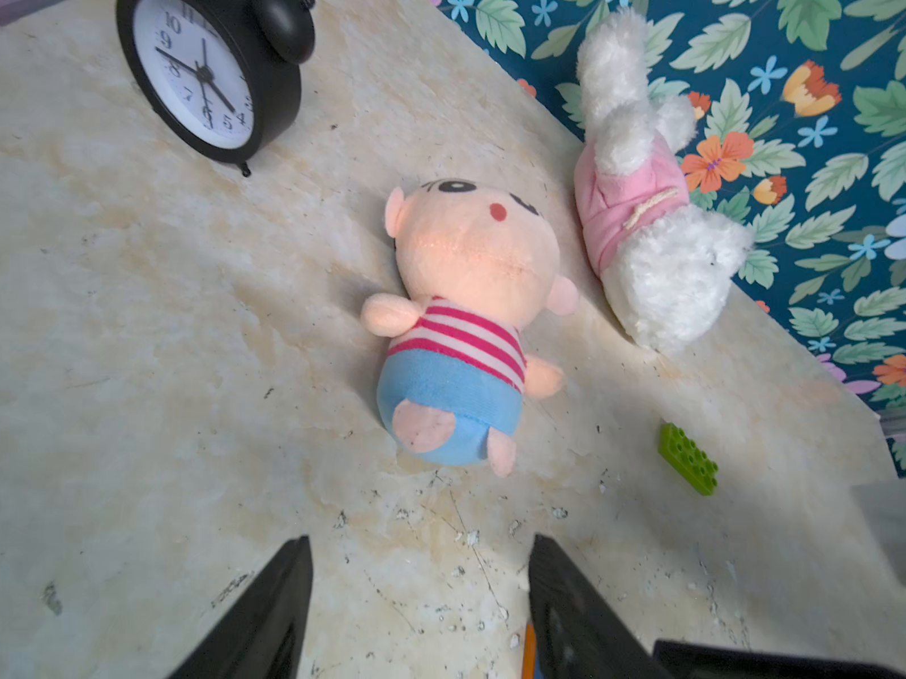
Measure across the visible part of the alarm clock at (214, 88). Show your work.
Real size ≈ 9.3 cm
Edges: (141, 88), (300, 88)
Apparent size = 300 - 141 = 159 px
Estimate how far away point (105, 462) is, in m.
0.172
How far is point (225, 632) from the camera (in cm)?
6.5
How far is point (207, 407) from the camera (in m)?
0.198
